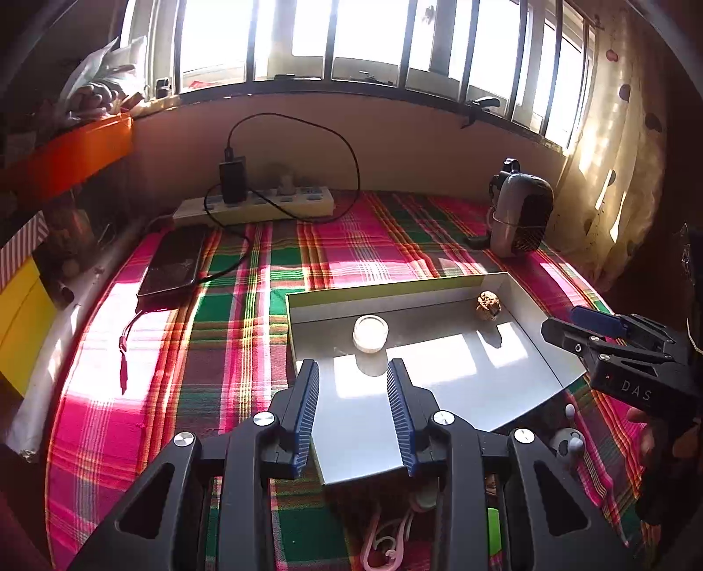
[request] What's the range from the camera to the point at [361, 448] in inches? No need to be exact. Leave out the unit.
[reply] 6
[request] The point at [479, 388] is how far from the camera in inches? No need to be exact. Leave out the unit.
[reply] 8
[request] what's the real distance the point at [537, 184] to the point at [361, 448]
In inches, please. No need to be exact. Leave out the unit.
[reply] 15
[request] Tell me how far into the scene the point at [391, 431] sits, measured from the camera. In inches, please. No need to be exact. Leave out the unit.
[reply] 7
